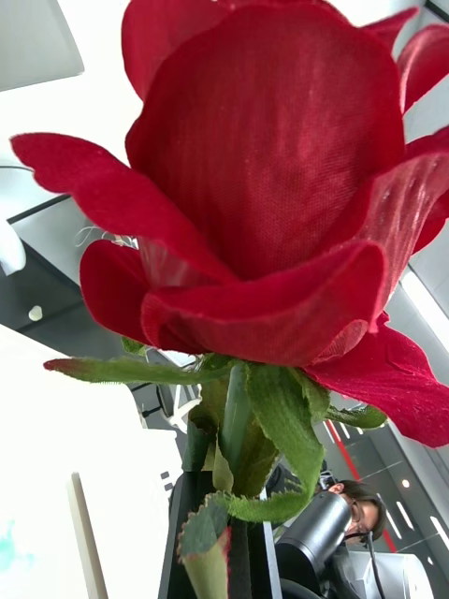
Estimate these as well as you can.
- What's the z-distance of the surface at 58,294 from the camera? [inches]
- approx. 104.3 in
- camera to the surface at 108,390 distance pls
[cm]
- approx. 89.2 cm
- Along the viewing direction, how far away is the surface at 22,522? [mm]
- approx. 460 mm
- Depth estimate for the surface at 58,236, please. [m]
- approx. 2.466 m
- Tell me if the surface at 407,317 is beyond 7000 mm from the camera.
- no
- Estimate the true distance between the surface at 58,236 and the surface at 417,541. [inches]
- approx. 203.4 in
